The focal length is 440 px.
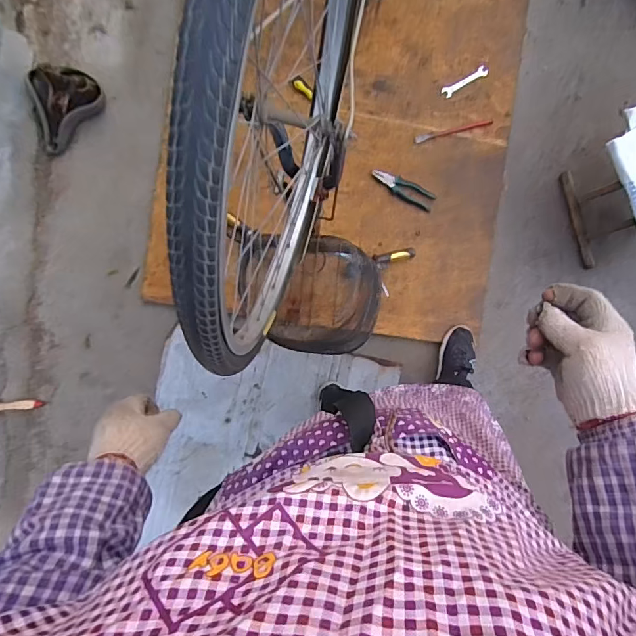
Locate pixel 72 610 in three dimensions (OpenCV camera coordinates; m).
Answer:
(-0.119, 0.145, 0.227)

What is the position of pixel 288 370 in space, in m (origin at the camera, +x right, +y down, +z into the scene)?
(-0.078, 0.152, 1.286)

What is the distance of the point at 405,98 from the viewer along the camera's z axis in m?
1.28

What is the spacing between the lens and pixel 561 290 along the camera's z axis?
0.43 metres

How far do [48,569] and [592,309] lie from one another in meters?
0.53

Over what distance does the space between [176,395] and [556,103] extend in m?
1.40

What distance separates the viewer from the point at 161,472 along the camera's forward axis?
1272mm

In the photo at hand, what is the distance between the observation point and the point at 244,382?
1.28 meters

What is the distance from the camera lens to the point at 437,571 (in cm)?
17.2

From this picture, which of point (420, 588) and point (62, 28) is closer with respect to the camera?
point (420, 588)

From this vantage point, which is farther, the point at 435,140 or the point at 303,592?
the point at 435,140

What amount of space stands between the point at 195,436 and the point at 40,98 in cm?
97.7

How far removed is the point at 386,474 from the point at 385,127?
1198 millimetres

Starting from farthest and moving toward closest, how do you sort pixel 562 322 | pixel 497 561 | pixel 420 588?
pixel 562 322 > pixel 497 561 > pixel 420 588

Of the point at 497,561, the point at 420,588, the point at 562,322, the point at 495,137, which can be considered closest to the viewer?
the point at 420,588

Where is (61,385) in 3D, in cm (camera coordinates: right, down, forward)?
(-68.6, 18.7, 127.9)

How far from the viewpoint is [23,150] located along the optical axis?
128.1cm

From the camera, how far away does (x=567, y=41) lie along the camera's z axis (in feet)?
4.19

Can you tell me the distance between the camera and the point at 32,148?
4.227 feet

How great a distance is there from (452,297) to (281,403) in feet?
1.92

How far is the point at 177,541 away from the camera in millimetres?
215

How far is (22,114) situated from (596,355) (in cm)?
146.0

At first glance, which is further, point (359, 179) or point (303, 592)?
point (359, 179)
